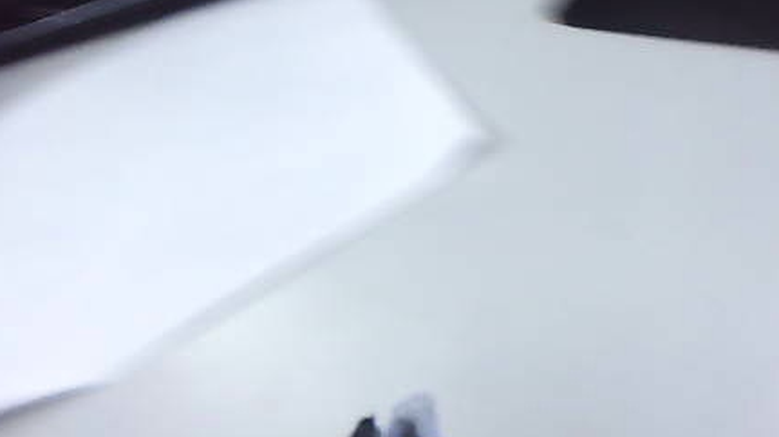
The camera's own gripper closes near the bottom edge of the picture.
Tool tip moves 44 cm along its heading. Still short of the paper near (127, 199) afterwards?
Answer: no
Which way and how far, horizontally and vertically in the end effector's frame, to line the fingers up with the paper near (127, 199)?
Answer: left: 13.4 cm and down: 12.9 cm
